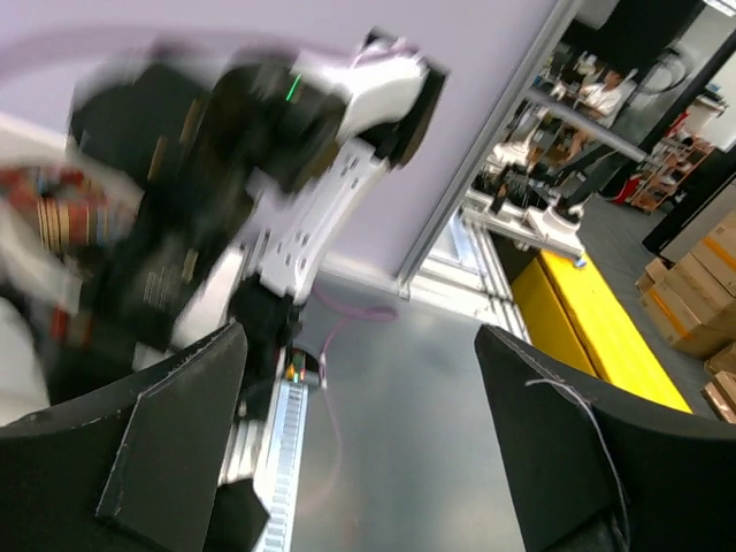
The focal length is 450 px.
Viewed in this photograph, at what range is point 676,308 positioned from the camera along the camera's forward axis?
3229 mm

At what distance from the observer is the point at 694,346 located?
10.340ft

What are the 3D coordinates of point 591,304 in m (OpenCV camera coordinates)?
(1.081, 0.117, 2.173)

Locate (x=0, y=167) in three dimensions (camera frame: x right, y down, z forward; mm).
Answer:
(-399, -122, 479)

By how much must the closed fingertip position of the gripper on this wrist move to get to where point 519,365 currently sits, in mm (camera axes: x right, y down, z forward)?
(40, 2, -37)

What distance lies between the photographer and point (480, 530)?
0.564 m

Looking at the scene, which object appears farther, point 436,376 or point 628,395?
point 436,376

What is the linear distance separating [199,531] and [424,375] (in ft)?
2.128

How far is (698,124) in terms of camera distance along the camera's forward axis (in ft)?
15.657

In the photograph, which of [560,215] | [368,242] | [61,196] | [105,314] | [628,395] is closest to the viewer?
[628,395]

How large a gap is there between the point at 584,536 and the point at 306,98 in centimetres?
26.9

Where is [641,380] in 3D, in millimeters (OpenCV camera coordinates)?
(1122, 413, 1835)

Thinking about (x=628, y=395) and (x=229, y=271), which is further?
(x=229, y=271)

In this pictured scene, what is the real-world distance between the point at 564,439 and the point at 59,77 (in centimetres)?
84.4

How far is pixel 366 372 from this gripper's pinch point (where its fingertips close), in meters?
0.557

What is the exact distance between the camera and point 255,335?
52.9 cm

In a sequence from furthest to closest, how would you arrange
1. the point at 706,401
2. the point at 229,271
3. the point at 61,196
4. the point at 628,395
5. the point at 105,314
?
the point at 706,401
the point at 229,271
the point at 61,196
the point at 105,314
the point at 628,395

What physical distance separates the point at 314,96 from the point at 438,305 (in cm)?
66.3

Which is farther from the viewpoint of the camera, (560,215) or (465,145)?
(560,215)

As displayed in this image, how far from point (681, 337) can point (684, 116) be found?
2.994 meters

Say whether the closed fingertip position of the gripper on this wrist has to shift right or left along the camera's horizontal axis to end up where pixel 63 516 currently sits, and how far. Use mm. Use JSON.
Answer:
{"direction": "left", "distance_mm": 41}

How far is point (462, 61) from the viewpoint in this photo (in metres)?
0.663

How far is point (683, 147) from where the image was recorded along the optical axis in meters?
5.140

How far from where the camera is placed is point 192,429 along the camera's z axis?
0.103 meters

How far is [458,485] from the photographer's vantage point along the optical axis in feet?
1.972

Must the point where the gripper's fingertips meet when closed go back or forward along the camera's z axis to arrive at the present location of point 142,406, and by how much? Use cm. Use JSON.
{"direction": "back", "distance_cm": 6.8}

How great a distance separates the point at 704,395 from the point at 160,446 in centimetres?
354.2
